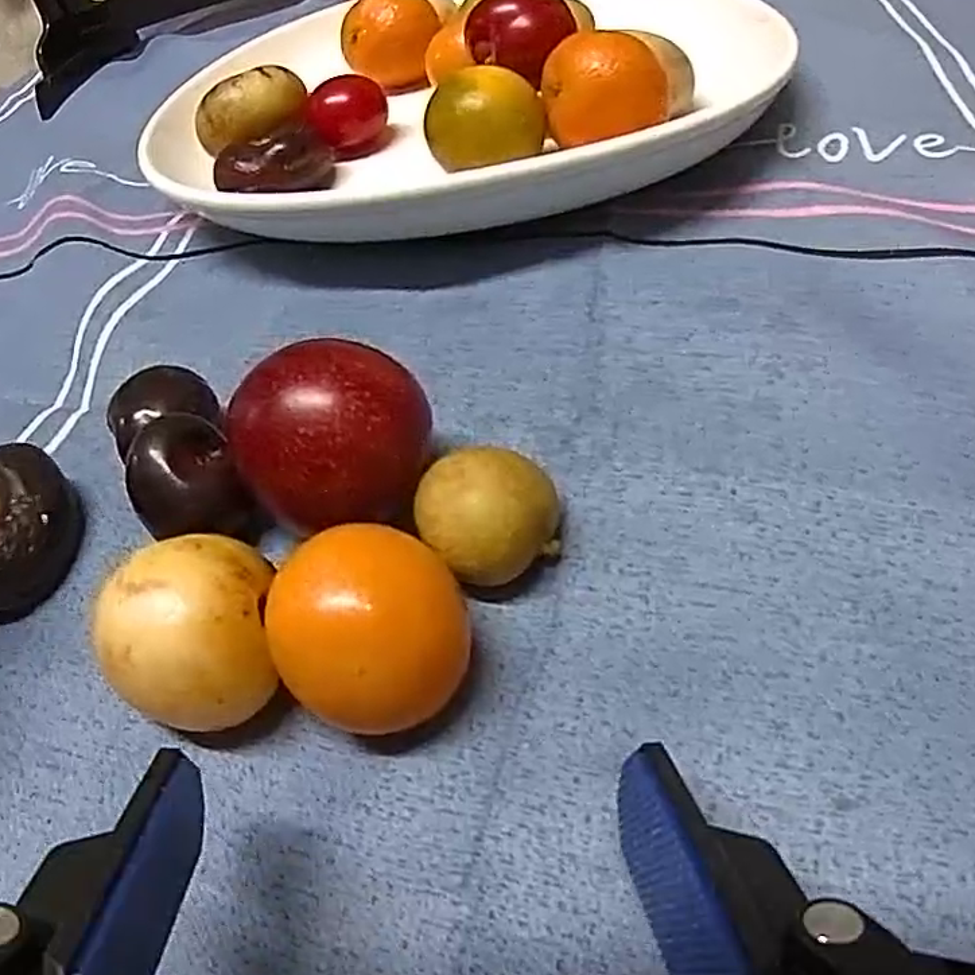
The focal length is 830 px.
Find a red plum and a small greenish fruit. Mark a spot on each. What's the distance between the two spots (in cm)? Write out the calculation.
Red plum: at (331, 432), depth ≈ 15.2 cm
Small greenish fruit: at (485, 513), depth ≈ 14.7 cm
Gap in the image plane ≈ 3.2 cm
Depth gap = 15.2 - 14.7 = 0.5 cm
Straight-line distance = √(gap in the image plane² + depth gap²) = √(3.2² + 0.5²) = 3.2 cm
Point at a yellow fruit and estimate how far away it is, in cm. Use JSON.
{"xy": [186, 633], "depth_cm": 13.4}
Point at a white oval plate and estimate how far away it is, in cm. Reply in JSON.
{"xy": [750, 35], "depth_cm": 25.4}
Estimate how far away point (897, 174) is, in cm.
21.1
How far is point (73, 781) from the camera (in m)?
0.156
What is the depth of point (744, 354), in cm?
18.1
